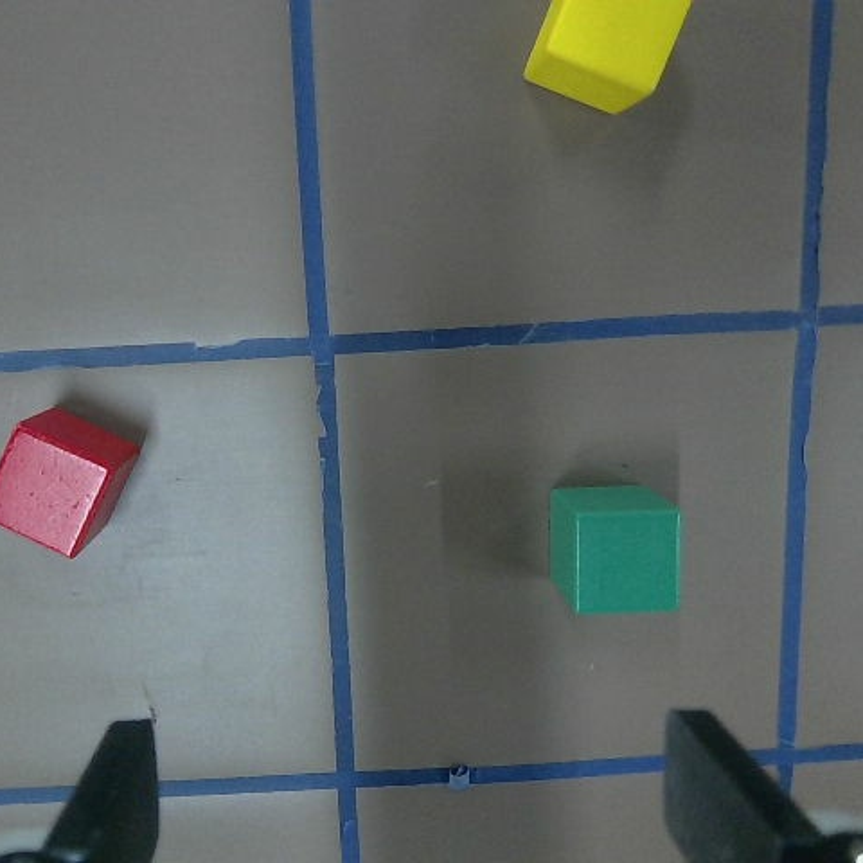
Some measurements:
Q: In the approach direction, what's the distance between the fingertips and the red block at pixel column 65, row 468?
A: 22 cm
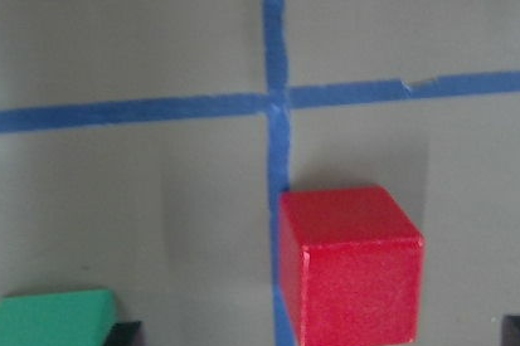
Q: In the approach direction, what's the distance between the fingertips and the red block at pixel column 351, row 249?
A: 6 cm
